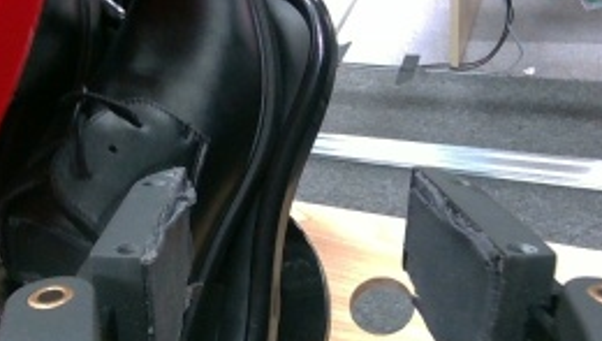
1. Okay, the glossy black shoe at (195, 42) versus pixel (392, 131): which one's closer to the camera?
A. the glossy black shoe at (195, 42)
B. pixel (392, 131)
A. the glossy black shoe at (195, 42)
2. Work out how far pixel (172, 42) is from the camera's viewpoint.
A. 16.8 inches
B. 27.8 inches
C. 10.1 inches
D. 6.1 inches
C. 10.1 inches
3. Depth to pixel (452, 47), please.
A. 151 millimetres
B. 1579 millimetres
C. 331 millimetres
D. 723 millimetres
B. 1579 millimetres
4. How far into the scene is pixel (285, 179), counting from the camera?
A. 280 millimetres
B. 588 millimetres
A. 280 millimetres
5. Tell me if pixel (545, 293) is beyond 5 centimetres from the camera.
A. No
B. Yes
B. Yes
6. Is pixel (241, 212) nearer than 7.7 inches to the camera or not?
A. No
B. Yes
A. No
